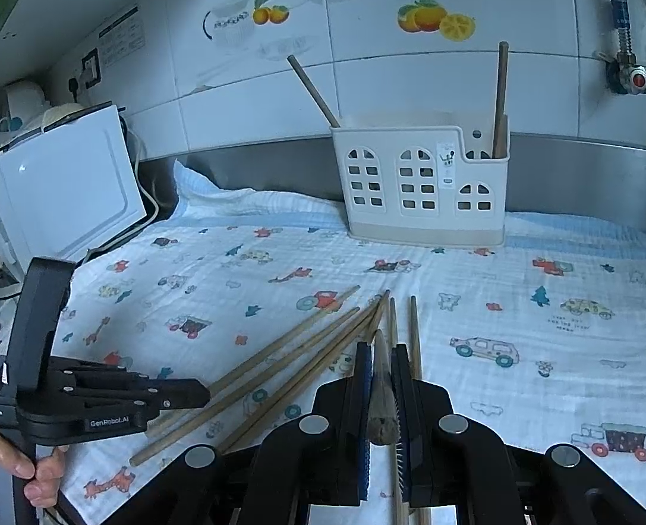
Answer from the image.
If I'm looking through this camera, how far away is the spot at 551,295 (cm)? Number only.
29.1
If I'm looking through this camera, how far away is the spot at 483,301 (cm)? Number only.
30.7
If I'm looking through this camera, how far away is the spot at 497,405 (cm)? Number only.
21.1
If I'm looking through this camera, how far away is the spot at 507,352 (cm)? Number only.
24.9
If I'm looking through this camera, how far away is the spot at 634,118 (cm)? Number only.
30.8
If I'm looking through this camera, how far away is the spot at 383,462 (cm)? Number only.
19.6
